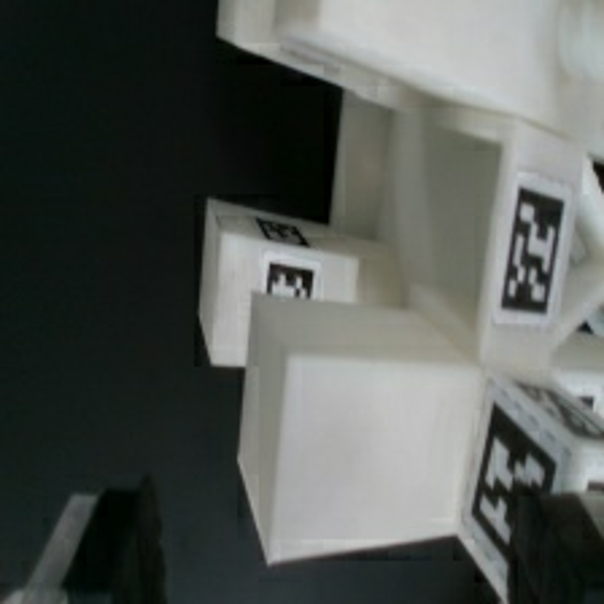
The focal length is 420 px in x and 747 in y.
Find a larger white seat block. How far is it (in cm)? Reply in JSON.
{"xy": [359, 424], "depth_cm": 11.0}
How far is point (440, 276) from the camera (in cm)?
17.5
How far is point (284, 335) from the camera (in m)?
0.11
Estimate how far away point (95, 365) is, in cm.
22.4
